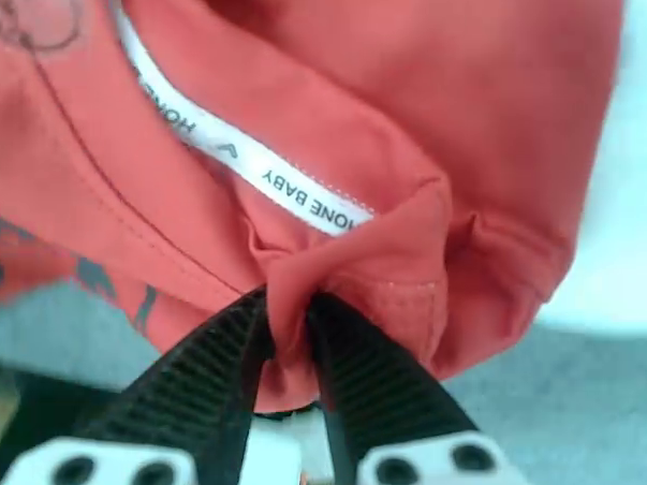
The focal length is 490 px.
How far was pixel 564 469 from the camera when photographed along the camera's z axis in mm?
287

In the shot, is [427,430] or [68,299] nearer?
[427,430]

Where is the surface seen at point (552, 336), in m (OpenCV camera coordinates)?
(0.092, 0.038, 0.198)

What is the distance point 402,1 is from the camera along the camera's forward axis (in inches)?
4.45

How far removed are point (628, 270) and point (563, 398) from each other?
9.1 cm

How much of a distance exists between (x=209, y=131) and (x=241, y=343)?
0.208ft

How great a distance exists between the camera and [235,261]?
152 mm

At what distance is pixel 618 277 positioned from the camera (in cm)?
16.9

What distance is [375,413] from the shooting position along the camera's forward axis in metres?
0.088

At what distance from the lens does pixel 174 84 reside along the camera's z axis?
133mm

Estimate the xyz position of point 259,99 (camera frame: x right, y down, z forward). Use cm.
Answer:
(-1.7, -3.9, 13.1)

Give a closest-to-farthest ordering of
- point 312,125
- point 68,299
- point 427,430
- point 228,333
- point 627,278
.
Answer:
point 427,430, point 228,333, point 312,125, point 627,278, point 68,299

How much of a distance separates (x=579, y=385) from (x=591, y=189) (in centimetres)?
11.7

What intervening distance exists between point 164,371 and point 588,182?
0.117 m

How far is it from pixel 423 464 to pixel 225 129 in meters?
0.099

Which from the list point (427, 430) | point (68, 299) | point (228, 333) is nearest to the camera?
point (427, 430)

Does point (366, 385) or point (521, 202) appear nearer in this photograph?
point (366, 385)

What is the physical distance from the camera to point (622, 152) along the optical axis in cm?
13.4

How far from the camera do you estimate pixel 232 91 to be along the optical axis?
0.131m

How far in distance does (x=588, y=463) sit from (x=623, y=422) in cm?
5.2

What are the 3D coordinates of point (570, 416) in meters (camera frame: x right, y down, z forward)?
(0.121, 0.086, 0.243)

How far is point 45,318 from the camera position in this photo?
9.13 inches

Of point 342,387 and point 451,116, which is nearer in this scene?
point 342,387
